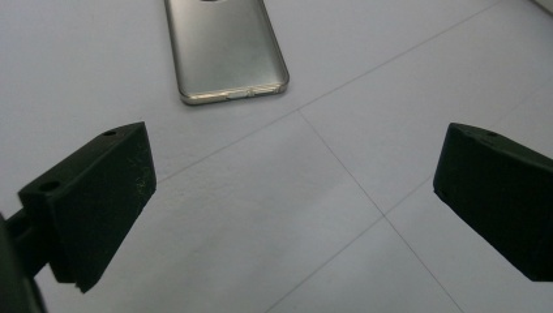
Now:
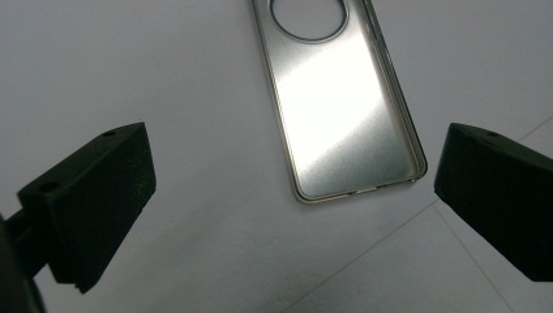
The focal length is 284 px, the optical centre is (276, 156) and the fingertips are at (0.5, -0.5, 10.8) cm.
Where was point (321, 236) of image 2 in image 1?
[200, 128]
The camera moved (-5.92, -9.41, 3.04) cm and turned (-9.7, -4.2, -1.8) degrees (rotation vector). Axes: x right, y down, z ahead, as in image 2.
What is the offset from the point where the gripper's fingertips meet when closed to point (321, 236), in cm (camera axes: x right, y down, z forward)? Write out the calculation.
In image 1: (200, 128)
Lens distortion: small
With the camera's turn undone = (200, 128) rotated by (9.7, 4.2, 1.8) degrees = (222, 77)
Disparity in y = 77 - 236 = -159 px
Pixels from centre = 77 - 156 = -79 px
Depth = (focal length × move down - pixels from centre × move ahead) / disparity = (284 × (-9.41) - (-79) × 3.04) / (-159) = (-2672.44 - (-240.16)) / (-159) = -2432.28 / (-159) = 15.3 cm
Right of the camera = (x - centre x) × depth / focal length = (321 - 276) × 15.3 / 284 = 2.4 cm
Down from the camera = (y - centre y) × depth / focal length = (236 - 156) × 15.3 / 284 = 4.3 cm
From the fingertips = (right, down, depth) - fingertips = (2.4, 4.3, 15.3) - (0.5, -0.5, 10.8) = (1.9, 4.8, 4.5) cm
Would closing now pinch that exact spot? no
